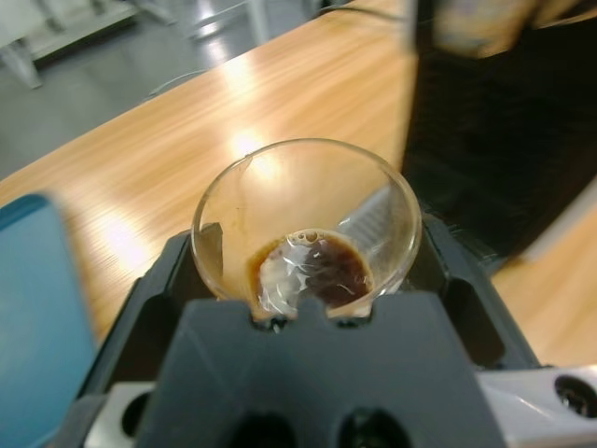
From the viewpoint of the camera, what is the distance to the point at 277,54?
15.00 inches

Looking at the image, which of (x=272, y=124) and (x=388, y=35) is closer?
(x=272, y=124)

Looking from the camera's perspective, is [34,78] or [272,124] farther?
[34,78]

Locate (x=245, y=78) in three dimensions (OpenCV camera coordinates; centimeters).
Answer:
(-7.6, -21.0, 35.6)

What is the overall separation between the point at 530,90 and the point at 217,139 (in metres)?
0.269

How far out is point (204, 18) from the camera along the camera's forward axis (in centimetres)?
253.1

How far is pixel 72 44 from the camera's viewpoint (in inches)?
105.91

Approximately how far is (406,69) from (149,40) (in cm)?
303.6

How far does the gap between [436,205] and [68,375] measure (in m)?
0.266

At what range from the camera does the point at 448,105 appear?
12.7 centimetres

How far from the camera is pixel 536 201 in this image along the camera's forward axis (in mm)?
126

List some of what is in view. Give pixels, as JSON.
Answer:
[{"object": "glass", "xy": [307, 225]}]

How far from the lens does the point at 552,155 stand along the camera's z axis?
0.353ft

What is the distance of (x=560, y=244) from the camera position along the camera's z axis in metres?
0.186

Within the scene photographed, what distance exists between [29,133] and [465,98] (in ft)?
9.012

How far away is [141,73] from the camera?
6.894 feet

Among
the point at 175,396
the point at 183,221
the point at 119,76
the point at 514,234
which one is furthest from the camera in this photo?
the point at 119,76

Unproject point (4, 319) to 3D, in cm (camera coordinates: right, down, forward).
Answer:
(-23.7, 6.1, 20.9)
